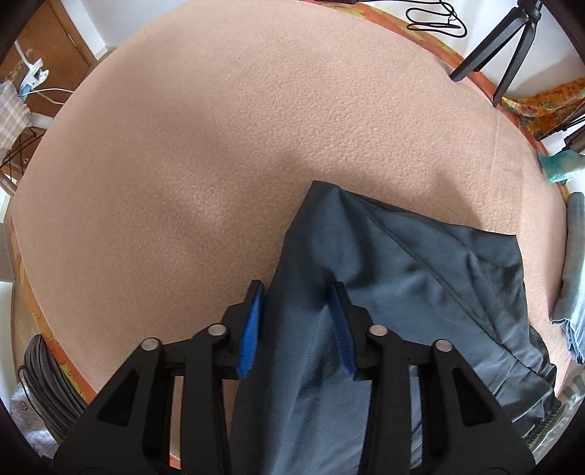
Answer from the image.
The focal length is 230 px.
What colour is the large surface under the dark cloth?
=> Peach
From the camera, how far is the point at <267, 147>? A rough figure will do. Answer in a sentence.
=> By my estimate, the point at <267, 147> is 13 centimeters from the camera.
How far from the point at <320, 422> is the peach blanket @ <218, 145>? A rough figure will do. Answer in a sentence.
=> The real-world distance between the peach blanket @ <218, 145> and the point at <320, 422> is approximately 18 centimeters.
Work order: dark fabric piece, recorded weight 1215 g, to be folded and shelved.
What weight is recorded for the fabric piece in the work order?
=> 1215 g
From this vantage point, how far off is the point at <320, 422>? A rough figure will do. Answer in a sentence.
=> In camera coordinates, the point at <320, 422> has a depth of 10 centimeters.
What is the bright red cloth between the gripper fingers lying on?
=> The cloth is dark grey-blue, not red; it lies on a peach surface.
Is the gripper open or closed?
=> Open
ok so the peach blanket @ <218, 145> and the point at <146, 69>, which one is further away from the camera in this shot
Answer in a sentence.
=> Of the peach blanket @ <218, 145> and the point at <146, 69>, the one farther from the camera is the point at <146, 69>.
